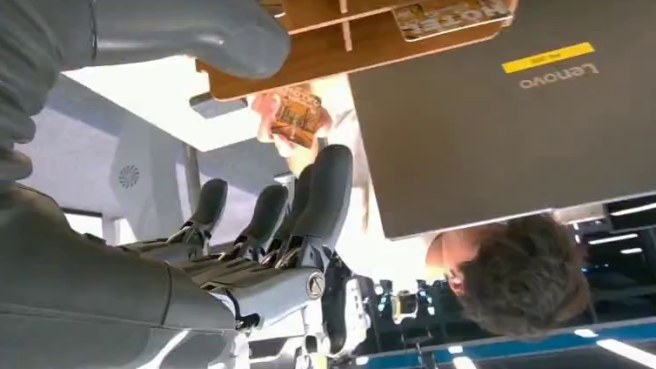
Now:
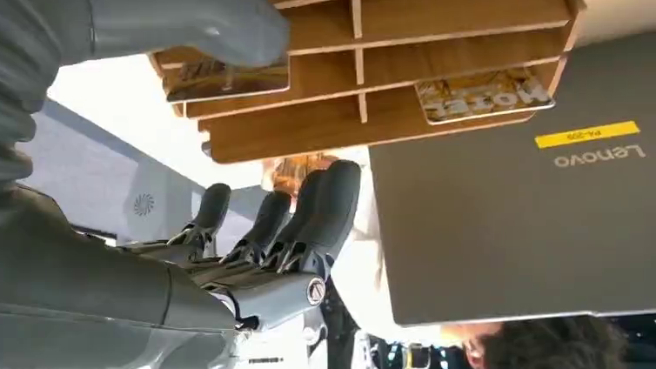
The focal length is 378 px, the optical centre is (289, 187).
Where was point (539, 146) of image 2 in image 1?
[506, 71]
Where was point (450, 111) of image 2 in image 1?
[424, 29]
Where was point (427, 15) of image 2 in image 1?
out of view
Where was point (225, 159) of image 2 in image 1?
[225, 95]
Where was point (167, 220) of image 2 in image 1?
[154, 191]
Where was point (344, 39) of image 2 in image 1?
out of view
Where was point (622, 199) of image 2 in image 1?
[578, 112]
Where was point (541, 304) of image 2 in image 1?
[511, 207]
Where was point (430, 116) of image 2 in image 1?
[407, 34]
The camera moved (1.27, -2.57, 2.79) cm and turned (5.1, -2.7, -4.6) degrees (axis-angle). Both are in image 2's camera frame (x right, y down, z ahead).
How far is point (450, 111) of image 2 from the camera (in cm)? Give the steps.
In image 1: (424, 29)
Lens distortion: small
Without the rotation = (424, 29) rotated by (-5.1, 2.7, 4.6) degrees = (451, 76)
Shift in y = 76 - 111 = -35 px
Pixels from centre = 76 - 187 = -111 px
Depth = (focal length * move down - pixels from centre * move ahead) / shift = (378 * (-2.57) - (-111) * 2.79) / (-35) = (-971.46 - (-309.69)) / (-35) = -661.77 / (-35) = 18.9 cm
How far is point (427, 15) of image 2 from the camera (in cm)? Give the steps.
In image 1: out of view, so can't triangulate
Depth by eye: about 18.6 cm
